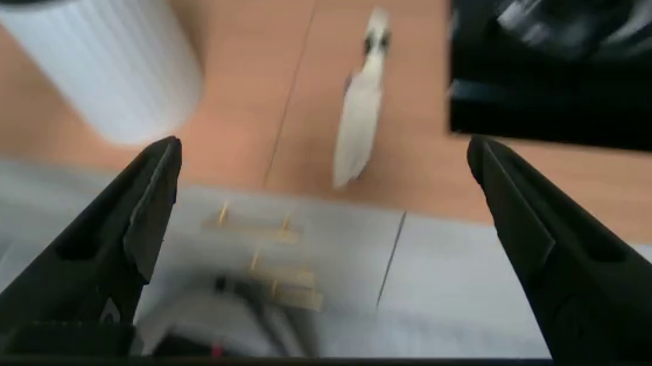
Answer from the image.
Q1. Width of the knife @ 359,110 please.
A) 2.2 cm B) 4.2 cm
A1. B) 4.2 cm

Q2. How far into the scene is the knife @ 359,110, counting from the camera?
A) 80.9 cm B) 43.6 cm
A2. B) 43.6 cm

Q3. Give me the direct distance from the holder @ 102,46 to the knife @ 359,110.
A) 16.2 cm B) 78.7 cm C) 27.4 cm D) 46.5 cm
A3. C) 27.4 cm

